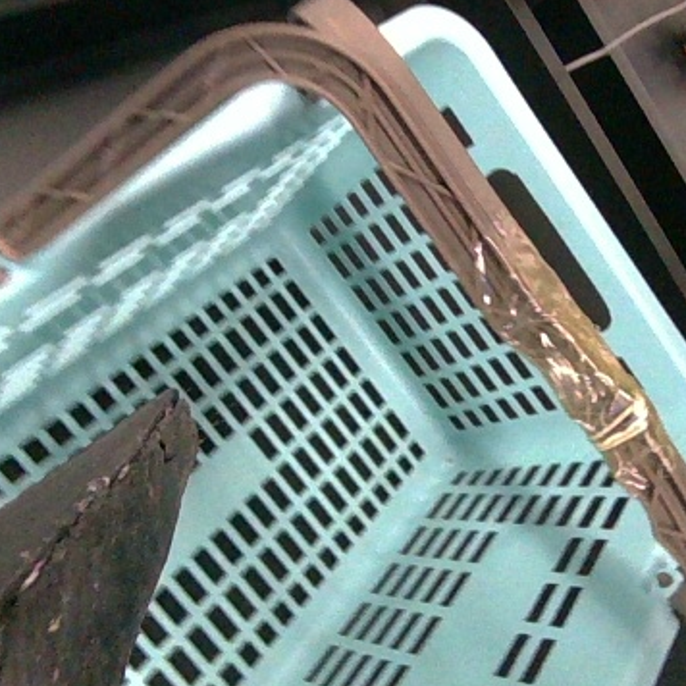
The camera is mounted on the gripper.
Relative to the TCP, is the taped handle seen at (552, 316) off to the right?

Yes.

How far does the TCP still need to travel forward to reach the level of the taped handle seen at (552, 316)? (Unit: cm)

Depth-wise, along the approach, the taped handle seen at (552, 316) lies in front of the fingers by 7.3 centimeters.

